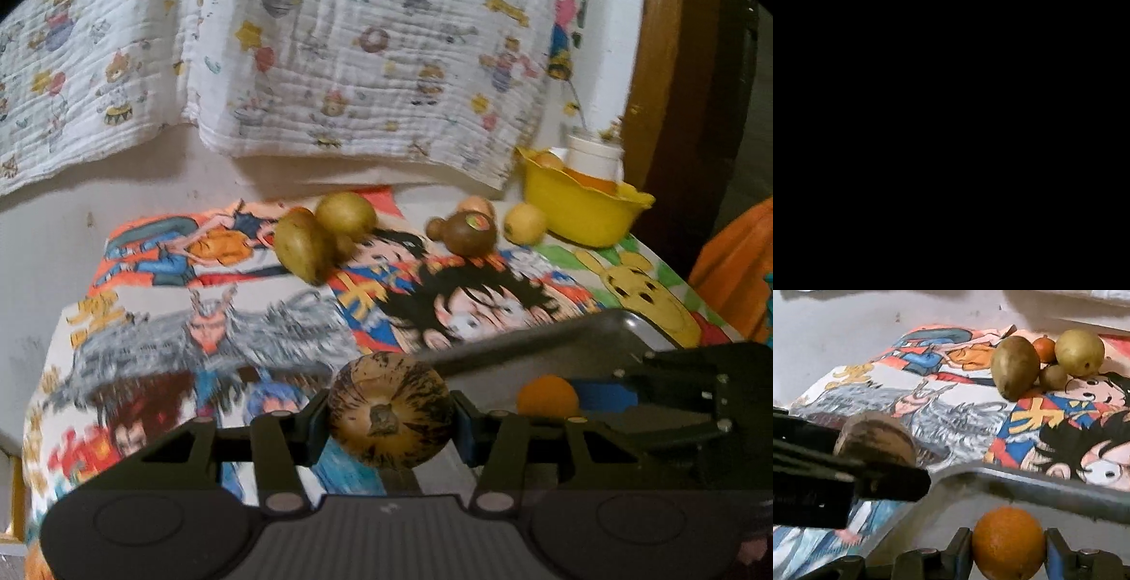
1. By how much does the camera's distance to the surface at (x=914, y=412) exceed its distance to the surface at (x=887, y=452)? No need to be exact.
18 centimeters
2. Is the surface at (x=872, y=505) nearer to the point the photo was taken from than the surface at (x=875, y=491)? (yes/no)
no
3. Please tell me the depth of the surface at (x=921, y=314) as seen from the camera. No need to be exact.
55 centimeters
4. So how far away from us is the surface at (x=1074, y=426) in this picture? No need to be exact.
30 centimeters
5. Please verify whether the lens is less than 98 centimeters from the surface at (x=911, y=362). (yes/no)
yes
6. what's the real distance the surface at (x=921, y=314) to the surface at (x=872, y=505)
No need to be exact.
39 centimeters
